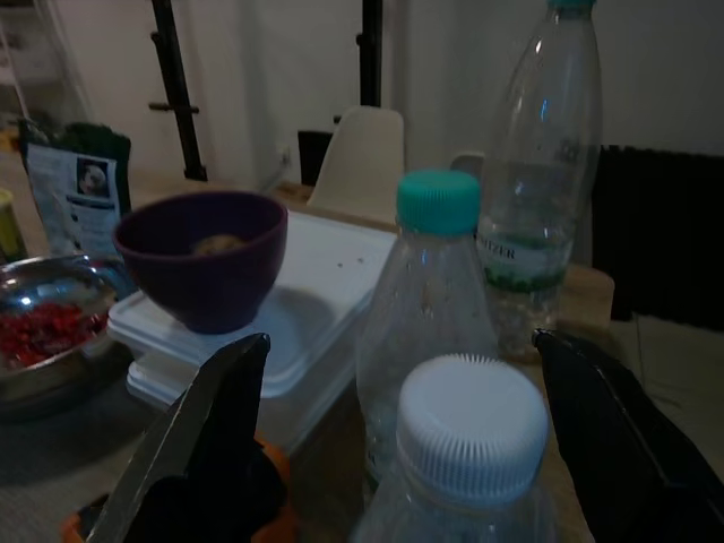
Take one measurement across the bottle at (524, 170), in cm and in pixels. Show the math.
Physical size ≈ 7.0 cm
Opposite edges: (484, 161), (591, 186)
Apparent size = √((591 - 484)² + (186 - 161)²) = 110 px
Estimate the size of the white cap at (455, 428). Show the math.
Physical size ≈ 2.7 cm
Opposite edges: (399, 422), (546, 440)
Apparent size = √((546 - 399)² + (440 - 422)²) = 148 px
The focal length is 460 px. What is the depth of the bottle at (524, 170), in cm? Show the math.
Distance = focal length · physical size / apparent size = 460 · 7.0 / 110 = 29.3 cm
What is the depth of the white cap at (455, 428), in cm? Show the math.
Distance = focal length · physical size / apparent size = 460 · 2.7 / 148 = 8.4 cm
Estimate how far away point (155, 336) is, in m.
0.28
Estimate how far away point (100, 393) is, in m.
0.34
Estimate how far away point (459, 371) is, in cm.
9.6
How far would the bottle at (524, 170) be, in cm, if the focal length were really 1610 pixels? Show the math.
Distance = focal length · physical size / apparent size = 1610 · 7.0 / 110 = 102.5 cm
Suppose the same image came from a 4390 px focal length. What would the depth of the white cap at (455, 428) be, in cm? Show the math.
Distance = focal length · physical size / apparent size = 4390 · 2.7 / 148 = 80.1 cm
